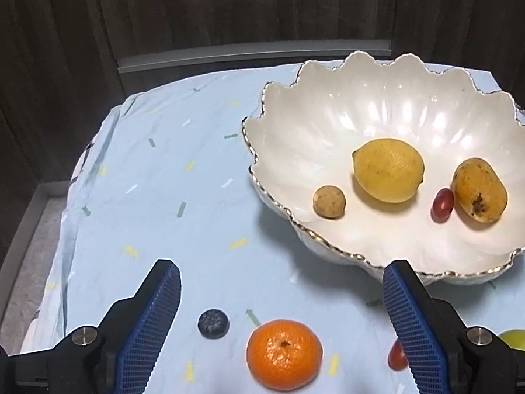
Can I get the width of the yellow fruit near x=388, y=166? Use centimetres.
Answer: 5.8 centimetres.
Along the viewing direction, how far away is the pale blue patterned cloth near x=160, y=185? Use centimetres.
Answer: 33.3 centimetres.
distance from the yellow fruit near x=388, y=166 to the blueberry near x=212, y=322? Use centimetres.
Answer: 17.6 centimetres.
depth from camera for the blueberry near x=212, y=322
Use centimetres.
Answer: 22.6 centimetres.
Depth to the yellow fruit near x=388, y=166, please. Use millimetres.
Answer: 276 millimetres.
